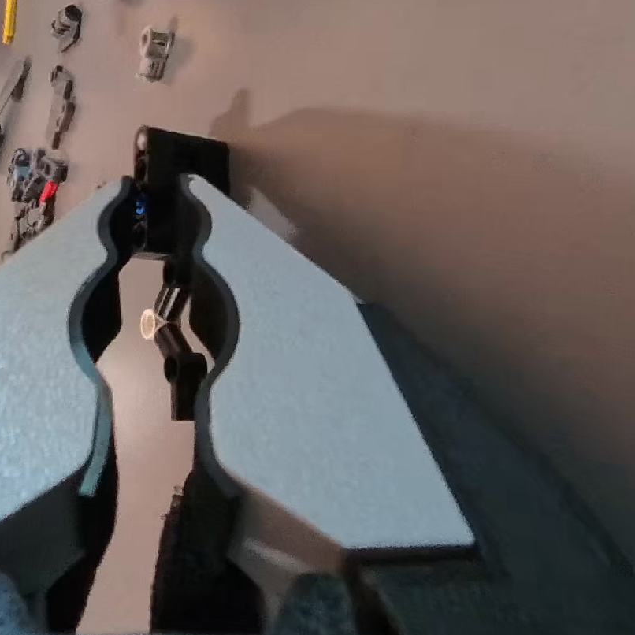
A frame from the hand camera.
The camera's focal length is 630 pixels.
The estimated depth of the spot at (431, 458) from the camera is 7.9 cm.
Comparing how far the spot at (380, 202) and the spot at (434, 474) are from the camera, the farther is the spot at (380, 202).
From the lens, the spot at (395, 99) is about 12.0 cm away.
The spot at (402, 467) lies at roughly 7.8 cm from the camera.
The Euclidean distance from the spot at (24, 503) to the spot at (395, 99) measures 9.3 cm.
